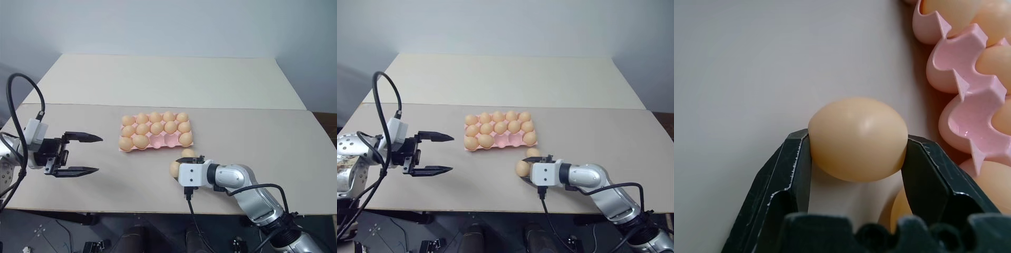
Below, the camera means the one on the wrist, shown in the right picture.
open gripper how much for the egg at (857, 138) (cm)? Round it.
4 cm
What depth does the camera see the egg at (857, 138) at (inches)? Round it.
3 in
